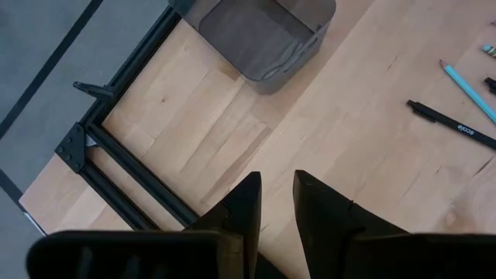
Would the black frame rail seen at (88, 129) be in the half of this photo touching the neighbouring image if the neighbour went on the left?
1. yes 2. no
1.

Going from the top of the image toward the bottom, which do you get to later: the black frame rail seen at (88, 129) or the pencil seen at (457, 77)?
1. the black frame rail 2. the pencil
1.

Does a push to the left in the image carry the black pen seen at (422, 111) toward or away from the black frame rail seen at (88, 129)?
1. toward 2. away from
1.

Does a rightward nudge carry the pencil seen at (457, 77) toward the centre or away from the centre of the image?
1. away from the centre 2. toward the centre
1.

